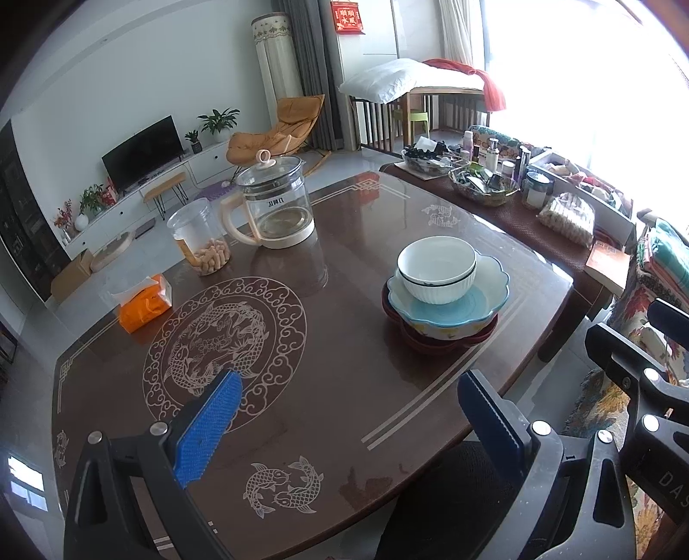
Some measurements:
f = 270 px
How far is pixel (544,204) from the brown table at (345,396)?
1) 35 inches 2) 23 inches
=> 1
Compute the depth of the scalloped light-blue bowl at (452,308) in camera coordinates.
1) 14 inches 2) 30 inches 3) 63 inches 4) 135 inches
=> 1
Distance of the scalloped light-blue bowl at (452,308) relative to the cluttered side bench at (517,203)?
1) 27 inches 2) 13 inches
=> 1
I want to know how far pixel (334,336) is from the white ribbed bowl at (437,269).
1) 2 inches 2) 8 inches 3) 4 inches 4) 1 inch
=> 2
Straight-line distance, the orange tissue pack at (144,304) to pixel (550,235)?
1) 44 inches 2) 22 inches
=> 1
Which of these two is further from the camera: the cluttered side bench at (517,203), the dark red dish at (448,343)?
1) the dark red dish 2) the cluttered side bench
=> 2
